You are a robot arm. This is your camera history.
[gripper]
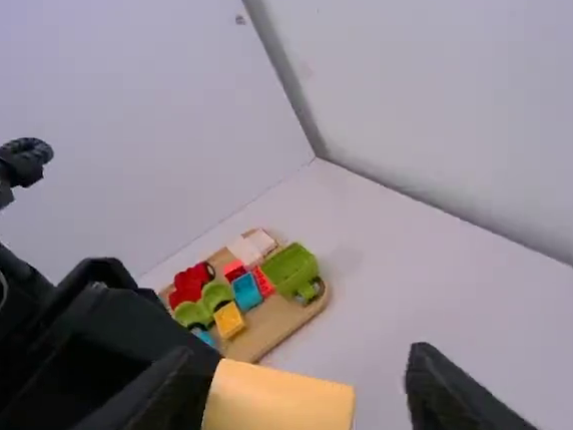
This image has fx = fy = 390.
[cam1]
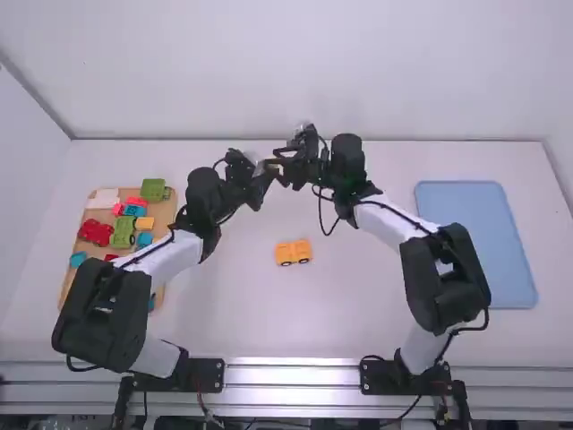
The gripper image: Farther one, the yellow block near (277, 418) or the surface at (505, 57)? The surface at (505, 57).
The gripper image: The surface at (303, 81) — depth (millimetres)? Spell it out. Seven hundred forty-four millimetres.
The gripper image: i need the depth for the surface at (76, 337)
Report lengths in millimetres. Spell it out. One hundred eighteen millimetres.
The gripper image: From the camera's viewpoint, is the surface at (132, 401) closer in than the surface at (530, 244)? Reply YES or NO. YES.
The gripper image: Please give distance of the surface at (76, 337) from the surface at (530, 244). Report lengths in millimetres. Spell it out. Four hundred eighty millimetres.
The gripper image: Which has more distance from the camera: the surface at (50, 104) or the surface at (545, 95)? The surface at (50, 104).
